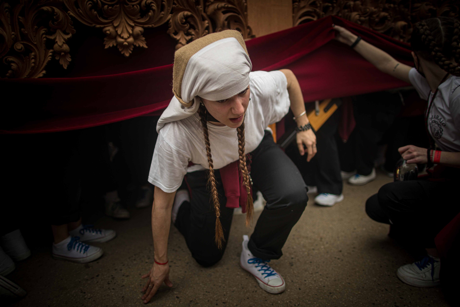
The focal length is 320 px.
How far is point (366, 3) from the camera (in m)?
1.450
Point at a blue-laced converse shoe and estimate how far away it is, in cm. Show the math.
Position in the image: (261, 270)
Edge pixels: (242, 244), (280, 292)
Apparent size = sqrt((280 - 242)^2 + (292 - 244)^2) = 61 px
True size ≈ 21.7 cm
Distance = focal length * true size / apparent size = 320 * 21.7 / 61 = 113.8 cm
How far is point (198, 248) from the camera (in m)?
1.194
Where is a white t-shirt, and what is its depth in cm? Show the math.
Position in the image: (220, 138)
Edge pixels: (148, 178), (286, 90)
Apparent size = sqrt((286 - 148)^2 + (178 - 90)^2) = 164 px
True size ≈ 53.9 cm
Distance = focal length * true size / apparent size = 320 * 53.9 / 164 = 105.2 cm
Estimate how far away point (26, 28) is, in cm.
104.0
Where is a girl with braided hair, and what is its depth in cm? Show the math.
Position in the image: (223, 159)
Edge pixels: (214, 263), (230, 30)
Apparent size = sqrt((230 - 214)^2 + (263 - 30)^2) = 234 px
True size ≈ 78.3 cm
Distance = focal length * true size / apparent size = 320 * 78.3 / 234 = 107.1 cm
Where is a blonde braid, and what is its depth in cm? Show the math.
Position in the image: (212, 179)
Edge pixels: (201, 104), (221, 248)
Apparent size = sqrt((221 - 201)^2 + (248 - 104)^2) = 145 px
True size ≈ 45.3 cm
Distance = focal length * true size / apparent size = 320 * 45.3 / 145 = 100.0 cm
